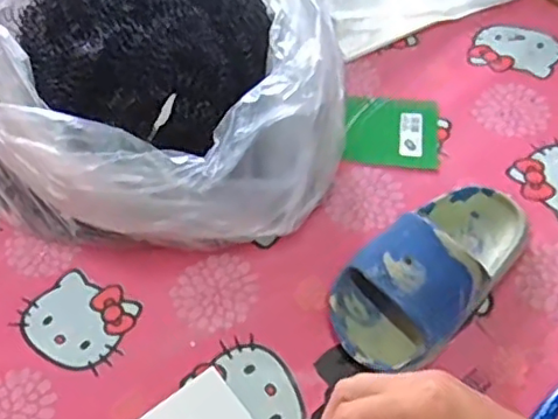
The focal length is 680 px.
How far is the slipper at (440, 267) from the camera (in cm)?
48.6
